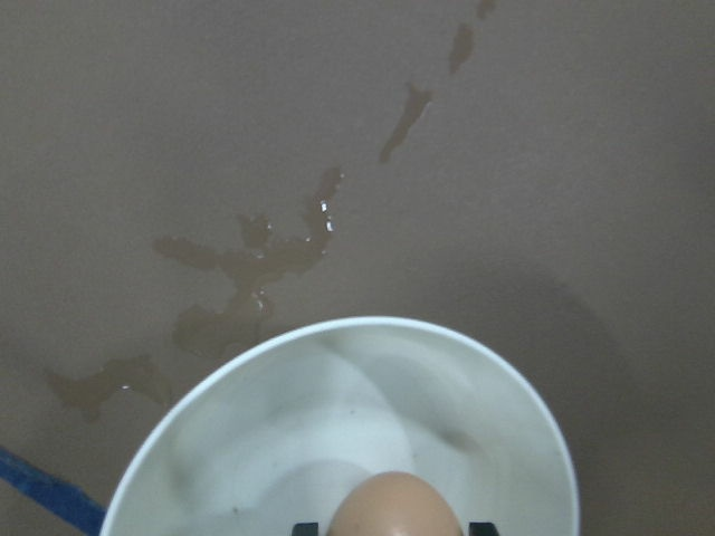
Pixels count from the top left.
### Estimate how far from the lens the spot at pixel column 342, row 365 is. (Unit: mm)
164

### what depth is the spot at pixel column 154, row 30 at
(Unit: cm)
14.7

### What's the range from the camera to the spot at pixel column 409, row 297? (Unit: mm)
172

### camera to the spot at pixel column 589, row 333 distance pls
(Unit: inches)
7.5

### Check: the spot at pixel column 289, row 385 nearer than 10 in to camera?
Yes.

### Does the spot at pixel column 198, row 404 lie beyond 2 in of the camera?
Yes.

